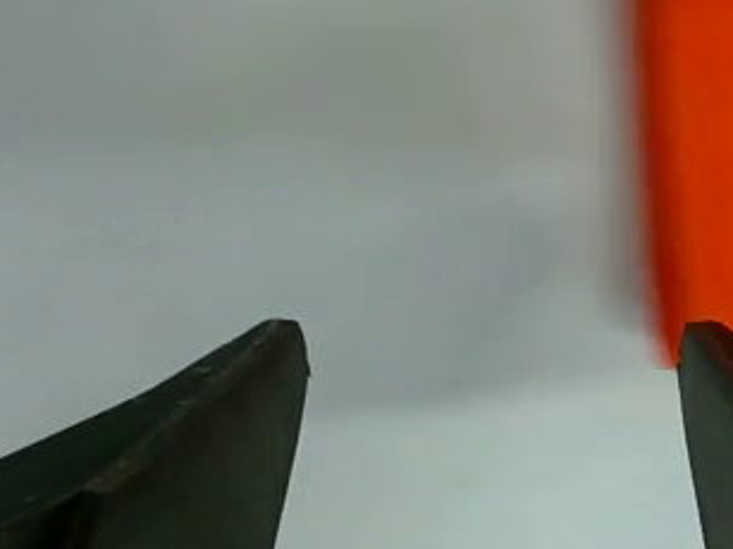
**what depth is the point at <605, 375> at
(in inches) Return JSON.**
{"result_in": 8.0}

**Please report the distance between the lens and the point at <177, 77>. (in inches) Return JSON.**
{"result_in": 7.2}

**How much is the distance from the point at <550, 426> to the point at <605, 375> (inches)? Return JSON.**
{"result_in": 0.8}

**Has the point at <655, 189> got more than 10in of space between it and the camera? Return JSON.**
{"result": false}

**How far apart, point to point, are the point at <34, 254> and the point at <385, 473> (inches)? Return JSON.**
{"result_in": 3.7}

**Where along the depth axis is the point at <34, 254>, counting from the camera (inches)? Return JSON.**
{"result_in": 8.4}

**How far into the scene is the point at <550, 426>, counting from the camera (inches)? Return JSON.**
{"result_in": 8.4}

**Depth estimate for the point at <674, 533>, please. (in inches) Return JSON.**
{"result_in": 8.9}

